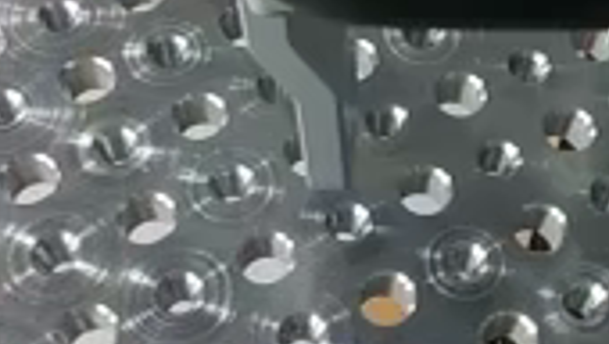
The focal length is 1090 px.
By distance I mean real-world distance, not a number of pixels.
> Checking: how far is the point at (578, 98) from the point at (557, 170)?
1.6 centimeters
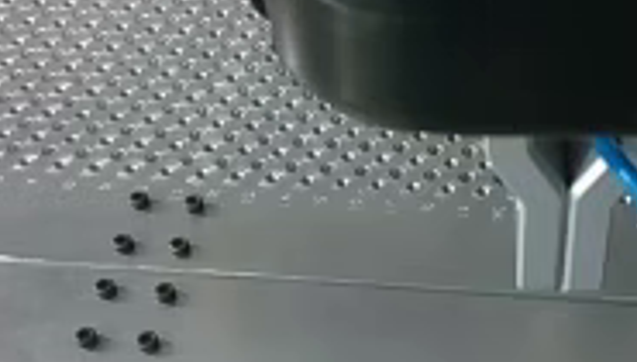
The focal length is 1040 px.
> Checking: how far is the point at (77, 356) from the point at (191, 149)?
14.4 centimeters
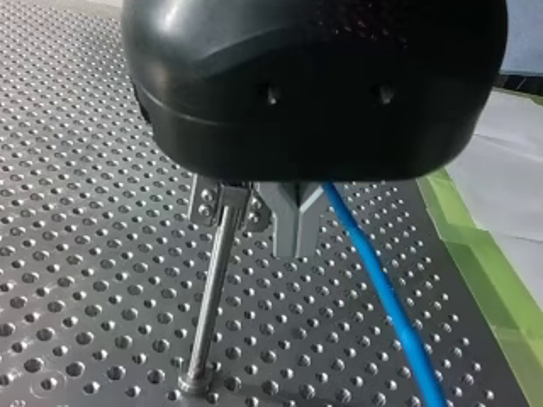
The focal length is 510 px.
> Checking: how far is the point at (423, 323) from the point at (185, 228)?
17.4 centimeters
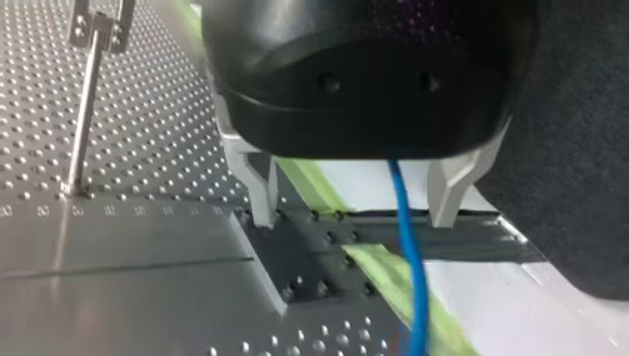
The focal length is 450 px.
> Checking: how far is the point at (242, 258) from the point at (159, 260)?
5.9 centimeters
